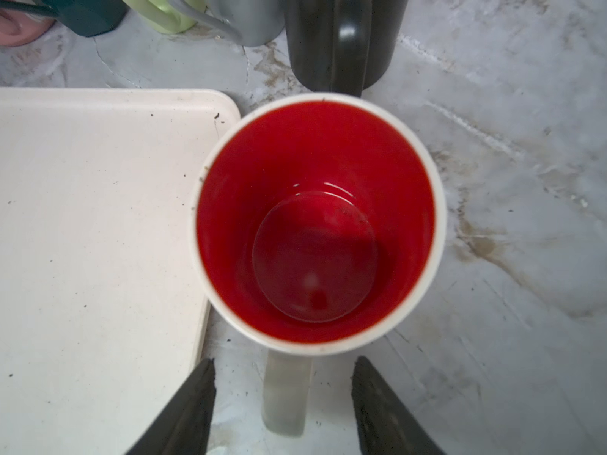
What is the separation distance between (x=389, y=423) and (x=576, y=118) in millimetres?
220

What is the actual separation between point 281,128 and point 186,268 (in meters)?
0.108

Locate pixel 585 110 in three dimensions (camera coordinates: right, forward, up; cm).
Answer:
(18.0, 17.9, 7.1)

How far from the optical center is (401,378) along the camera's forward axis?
141 mm

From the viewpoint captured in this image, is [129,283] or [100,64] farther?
[100,64]

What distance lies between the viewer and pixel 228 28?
0.188m

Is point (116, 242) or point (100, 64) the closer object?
point (116, 242)

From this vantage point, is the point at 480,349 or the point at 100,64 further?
the point at 100,64

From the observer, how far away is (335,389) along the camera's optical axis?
141 millimetres

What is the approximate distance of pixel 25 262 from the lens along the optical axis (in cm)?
16.8

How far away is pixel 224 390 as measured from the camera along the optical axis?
143 millimetres

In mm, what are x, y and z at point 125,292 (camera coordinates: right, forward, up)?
(-117, 159, -40)

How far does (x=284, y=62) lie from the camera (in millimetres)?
207

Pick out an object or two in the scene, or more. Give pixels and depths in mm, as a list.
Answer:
- cream tray (63, 236): 172 mm
- black mug (339, 39): 118 mm

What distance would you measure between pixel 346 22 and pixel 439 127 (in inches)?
3.98

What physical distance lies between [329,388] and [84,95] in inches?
10.91

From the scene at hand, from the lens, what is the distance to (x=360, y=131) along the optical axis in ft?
0.338

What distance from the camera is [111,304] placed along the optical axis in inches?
6.18
